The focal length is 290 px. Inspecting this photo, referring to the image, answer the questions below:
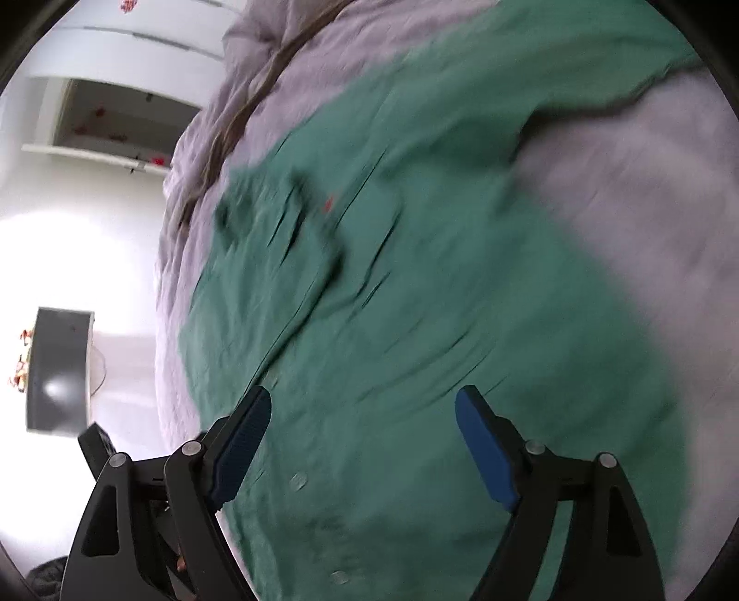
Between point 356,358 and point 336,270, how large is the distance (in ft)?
0.24

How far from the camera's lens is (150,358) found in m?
1.32

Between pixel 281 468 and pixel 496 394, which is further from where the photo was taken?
pixel 281 468

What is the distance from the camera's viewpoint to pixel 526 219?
0.13m

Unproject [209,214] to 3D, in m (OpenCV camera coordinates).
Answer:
(-0.316, -0.207, 0.508)

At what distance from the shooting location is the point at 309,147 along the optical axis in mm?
270

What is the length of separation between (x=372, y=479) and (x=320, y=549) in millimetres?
117

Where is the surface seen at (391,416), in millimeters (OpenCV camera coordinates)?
(19, 64, 172)

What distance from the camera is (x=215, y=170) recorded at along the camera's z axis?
0.55m

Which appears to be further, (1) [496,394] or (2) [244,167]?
(2) [244,167]

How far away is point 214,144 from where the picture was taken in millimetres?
509

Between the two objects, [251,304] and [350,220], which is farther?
[251,304]

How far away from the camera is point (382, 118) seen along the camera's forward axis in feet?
0.67

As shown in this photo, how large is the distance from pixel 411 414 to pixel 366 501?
7.8 cm

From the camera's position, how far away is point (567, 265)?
0.11 metres

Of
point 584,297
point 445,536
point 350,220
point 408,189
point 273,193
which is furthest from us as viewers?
point 273,193

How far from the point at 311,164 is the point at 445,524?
0.32 meters

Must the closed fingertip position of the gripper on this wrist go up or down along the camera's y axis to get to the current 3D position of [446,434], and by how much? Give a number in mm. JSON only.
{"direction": "down", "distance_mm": 29}

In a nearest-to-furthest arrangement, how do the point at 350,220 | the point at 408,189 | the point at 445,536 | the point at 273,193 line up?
the point at 445,536, the point at 408,189, the point at 350,220, the point at 273,193

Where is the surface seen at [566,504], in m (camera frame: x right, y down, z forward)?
(0.103, 0.095, 0.090)

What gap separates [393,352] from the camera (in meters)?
0.18

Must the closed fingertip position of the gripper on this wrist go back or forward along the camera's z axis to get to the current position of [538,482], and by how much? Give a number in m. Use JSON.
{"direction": "back", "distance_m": 0.075}

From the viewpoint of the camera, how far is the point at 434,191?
0.17 meters

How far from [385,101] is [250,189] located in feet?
0.76

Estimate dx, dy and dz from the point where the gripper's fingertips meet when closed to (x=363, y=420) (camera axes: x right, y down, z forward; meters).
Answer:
(0.000, 0.038, 0.061)

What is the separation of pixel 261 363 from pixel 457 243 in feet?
0.78

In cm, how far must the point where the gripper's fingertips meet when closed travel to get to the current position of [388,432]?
6.0
